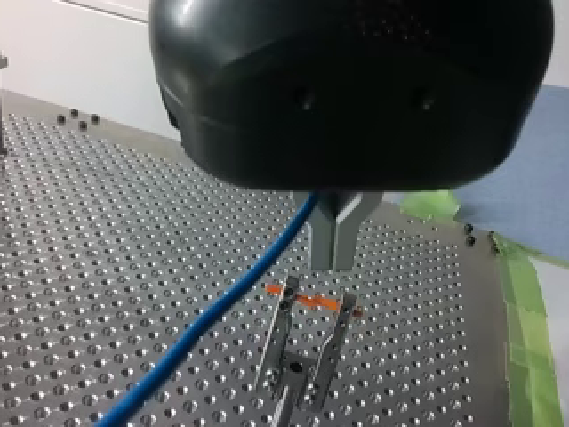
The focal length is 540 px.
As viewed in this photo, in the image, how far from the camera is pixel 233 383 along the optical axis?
14.86 inches

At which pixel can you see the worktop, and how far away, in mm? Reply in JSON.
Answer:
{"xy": [43, 267], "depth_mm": 446}

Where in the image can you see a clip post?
(306, 354)

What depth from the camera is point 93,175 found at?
0.595 meters

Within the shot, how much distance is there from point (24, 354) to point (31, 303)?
1.93 inches

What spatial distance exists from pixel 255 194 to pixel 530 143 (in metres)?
0.507

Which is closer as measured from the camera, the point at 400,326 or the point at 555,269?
the point at 400,326

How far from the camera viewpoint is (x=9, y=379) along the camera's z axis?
345 mm

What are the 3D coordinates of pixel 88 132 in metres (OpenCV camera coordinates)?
(-0.245, -0.101, 0.685)

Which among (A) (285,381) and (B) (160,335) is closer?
(A) (285,381)

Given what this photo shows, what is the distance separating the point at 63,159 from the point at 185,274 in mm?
239

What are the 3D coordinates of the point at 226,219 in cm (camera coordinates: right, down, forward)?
(-6.1, 0.7, 57.0)

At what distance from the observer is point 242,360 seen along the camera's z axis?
398 millimetres

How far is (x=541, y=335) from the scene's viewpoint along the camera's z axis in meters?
0.504

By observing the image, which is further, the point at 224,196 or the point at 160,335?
the point at 224,196

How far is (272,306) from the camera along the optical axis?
0.459m

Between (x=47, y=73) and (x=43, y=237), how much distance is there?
889 mm

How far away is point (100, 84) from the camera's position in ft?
4.006

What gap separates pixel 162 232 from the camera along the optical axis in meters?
0.525
